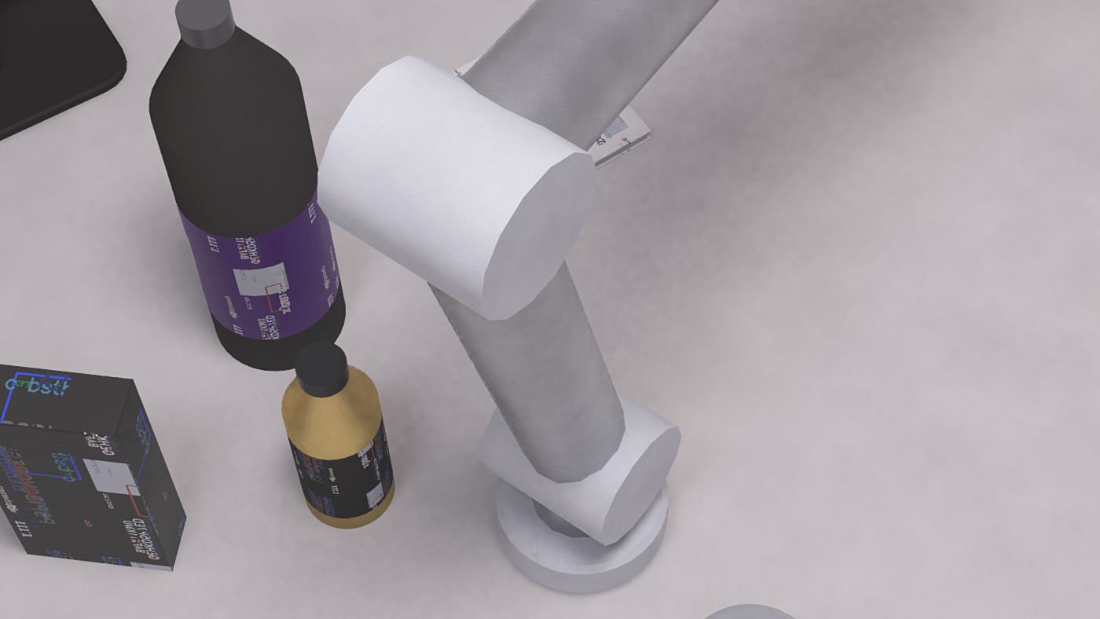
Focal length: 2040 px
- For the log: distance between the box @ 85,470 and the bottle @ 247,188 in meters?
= 0.19
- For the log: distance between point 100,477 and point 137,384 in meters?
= 0.18
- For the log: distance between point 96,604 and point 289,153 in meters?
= 0.31
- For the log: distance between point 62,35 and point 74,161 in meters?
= 0.11
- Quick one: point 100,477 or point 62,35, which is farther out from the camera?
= point 62,35
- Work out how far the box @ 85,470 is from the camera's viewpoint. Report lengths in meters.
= 1.16
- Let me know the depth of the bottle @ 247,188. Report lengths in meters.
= 1.17
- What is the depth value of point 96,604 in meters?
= 1.25
